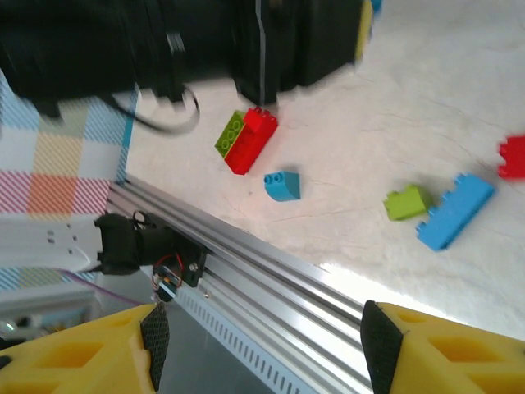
1. Suppose the right side of the image were blacked out. Would the larger blue brick near [460, 205] be hidden?
yes
2. Gust hitting the larger blue brick near [460, 205] on its centre-facing side: would it move right or left in the photo?
right
